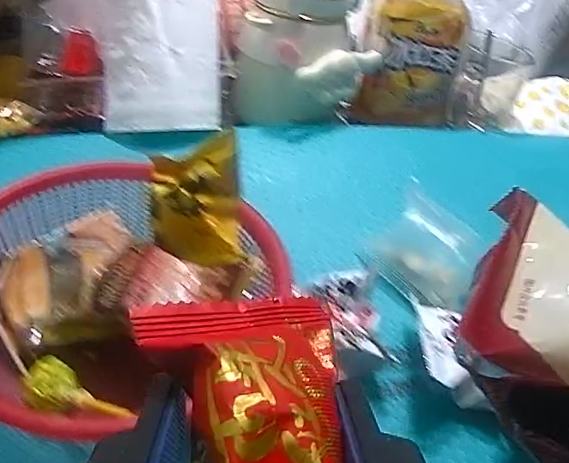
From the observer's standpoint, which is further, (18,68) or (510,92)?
(510,92)

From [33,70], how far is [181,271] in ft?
1.024

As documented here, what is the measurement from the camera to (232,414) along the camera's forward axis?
93 millimetres

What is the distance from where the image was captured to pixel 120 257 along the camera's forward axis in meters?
0.236

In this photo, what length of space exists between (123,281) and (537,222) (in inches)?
6.64

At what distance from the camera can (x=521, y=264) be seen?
12.7 cm

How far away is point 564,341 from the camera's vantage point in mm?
107

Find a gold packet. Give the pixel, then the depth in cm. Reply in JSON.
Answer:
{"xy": [198, 208], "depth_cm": 25.0}

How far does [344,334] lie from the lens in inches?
10.34

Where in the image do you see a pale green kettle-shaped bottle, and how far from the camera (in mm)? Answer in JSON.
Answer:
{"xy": [298, 54], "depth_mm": 403}

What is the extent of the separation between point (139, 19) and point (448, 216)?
26.4 centimetres

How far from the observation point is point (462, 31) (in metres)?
0.434

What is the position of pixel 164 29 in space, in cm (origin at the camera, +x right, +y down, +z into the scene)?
(-8.8, -15.2, 36.7)

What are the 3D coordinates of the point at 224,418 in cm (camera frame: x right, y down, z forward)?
(-1.1, 3.5, 9.4)

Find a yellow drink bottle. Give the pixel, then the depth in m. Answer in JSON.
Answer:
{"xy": [411, 46], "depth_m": 0.444}

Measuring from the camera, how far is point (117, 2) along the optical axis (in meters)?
0.363

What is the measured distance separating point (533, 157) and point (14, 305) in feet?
1.549

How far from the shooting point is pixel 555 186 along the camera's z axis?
45.9cm

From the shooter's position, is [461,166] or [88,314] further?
[461,166]

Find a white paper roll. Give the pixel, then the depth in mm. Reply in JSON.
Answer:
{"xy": [159, 54], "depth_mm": 369}

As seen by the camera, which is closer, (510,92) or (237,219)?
(237,219)

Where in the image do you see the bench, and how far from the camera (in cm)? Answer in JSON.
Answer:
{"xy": [467, 184], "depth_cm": 43.2}
